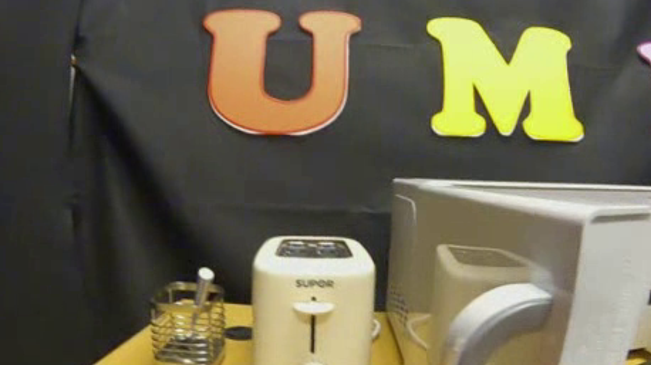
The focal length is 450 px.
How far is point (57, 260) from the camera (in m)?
0.826
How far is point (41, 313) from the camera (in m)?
0.773
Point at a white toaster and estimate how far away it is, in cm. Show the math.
Pixel: (316, 271)
Edge pixels: (253, 316), (373, 316)
Span in pixels = 373 - 253 = 120 px
Actual span: about 11.3 cm
Depth = focal length * actual span / span in pixels = 450 * 11.3 / 120 = 42.4 cm
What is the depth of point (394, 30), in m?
0.847
